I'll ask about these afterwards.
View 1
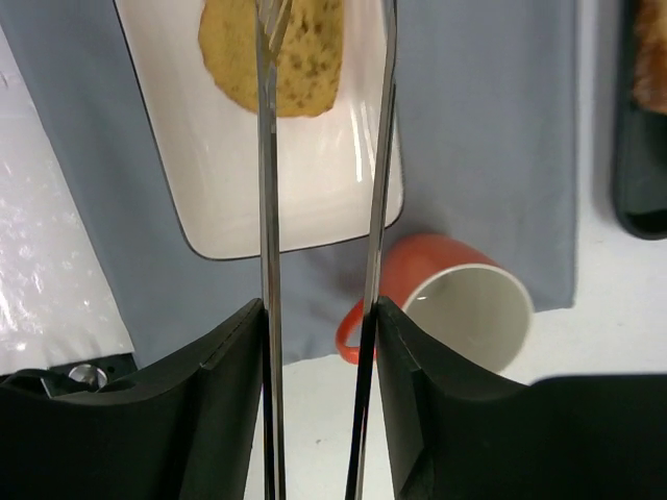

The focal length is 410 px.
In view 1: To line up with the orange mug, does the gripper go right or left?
right
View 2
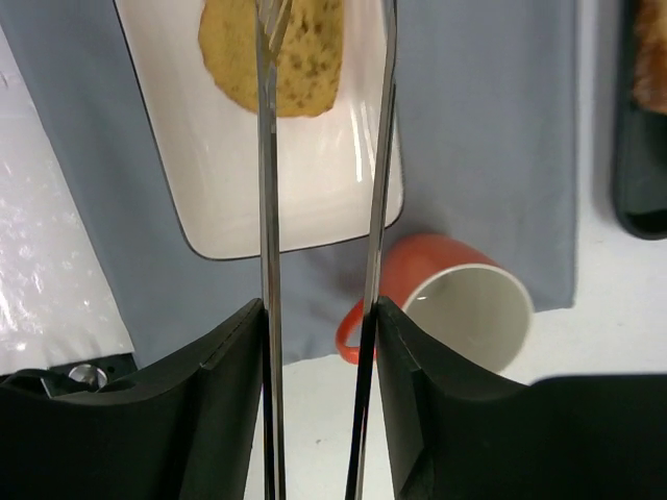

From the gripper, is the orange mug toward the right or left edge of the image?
right
